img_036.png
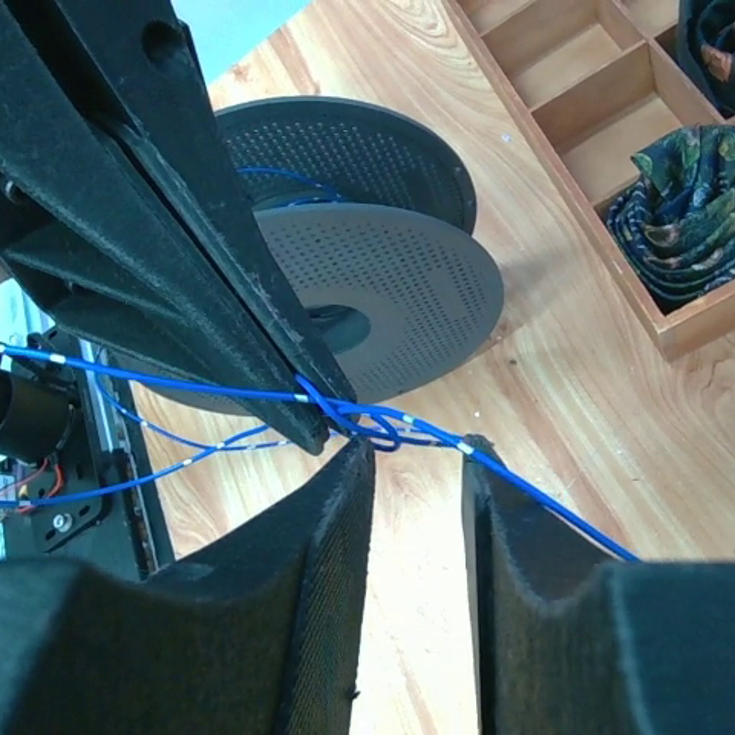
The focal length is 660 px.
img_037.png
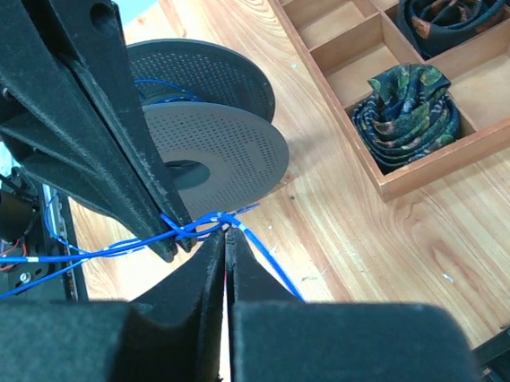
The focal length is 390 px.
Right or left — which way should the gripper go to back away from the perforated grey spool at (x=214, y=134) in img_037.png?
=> Right.
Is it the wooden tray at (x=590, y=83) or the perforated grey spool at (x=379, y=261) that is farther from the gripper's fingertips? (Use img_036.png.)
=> The wooden tray.
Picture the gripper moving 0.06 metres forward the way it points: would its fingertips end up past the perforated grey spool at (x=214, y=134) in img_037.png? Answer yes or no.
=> No.
